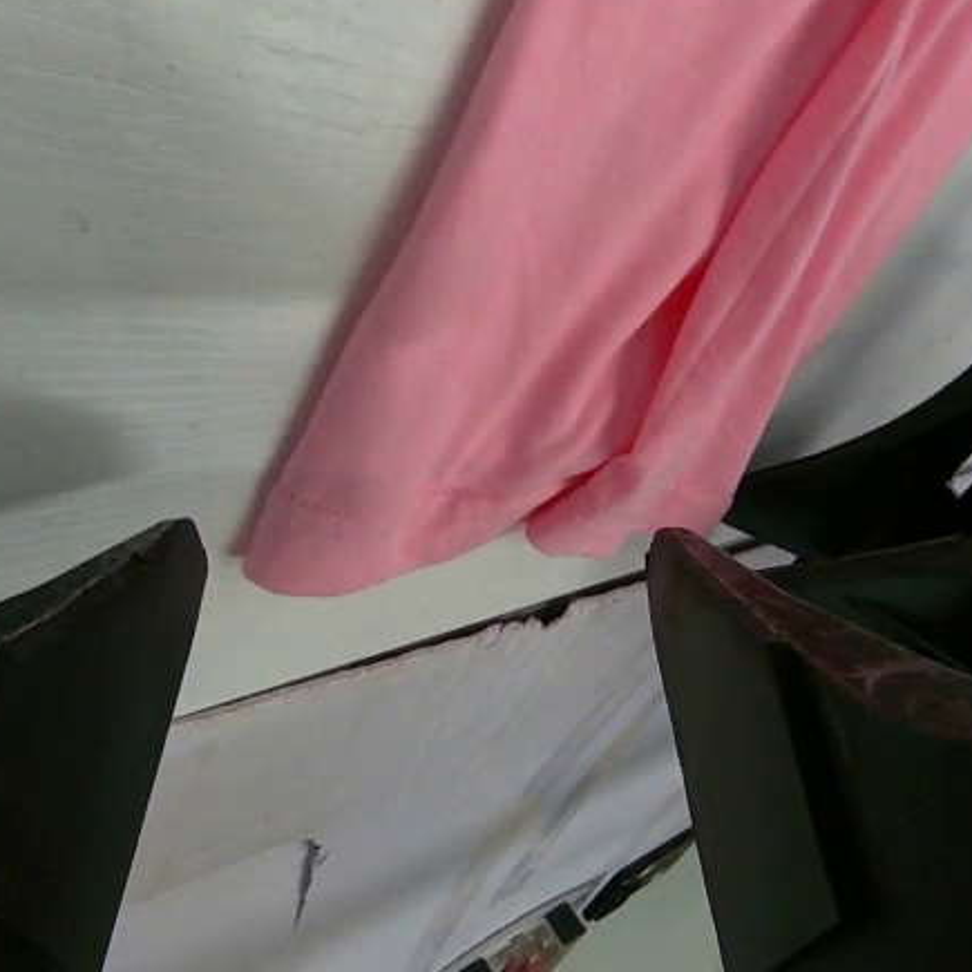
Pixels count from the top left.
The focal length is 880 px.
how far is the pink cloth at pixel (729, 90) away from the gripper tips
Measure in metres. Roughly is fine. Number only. 0.11
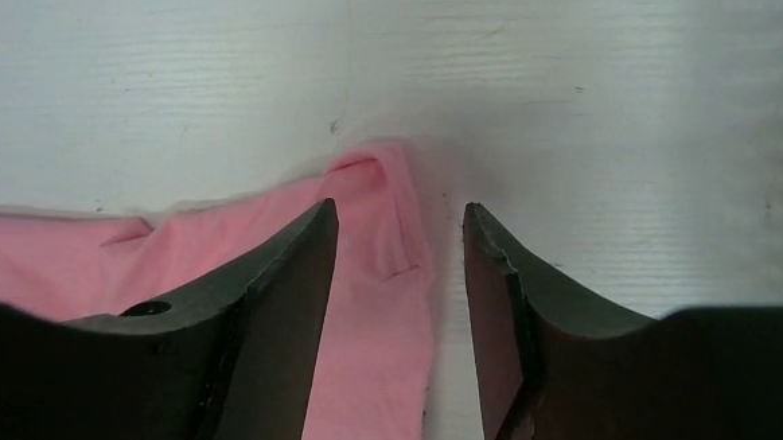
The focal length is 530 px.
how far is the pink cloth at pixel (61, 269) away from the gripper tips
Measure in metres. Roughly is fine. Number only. 0.19
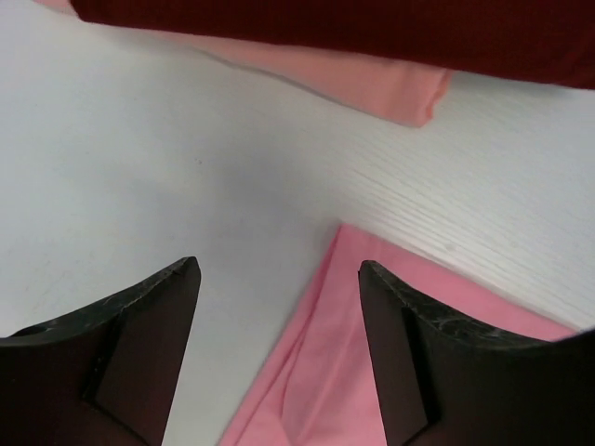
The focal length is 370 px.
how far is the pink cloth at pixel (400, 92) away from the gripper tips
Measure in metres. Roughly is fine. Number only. 0.10
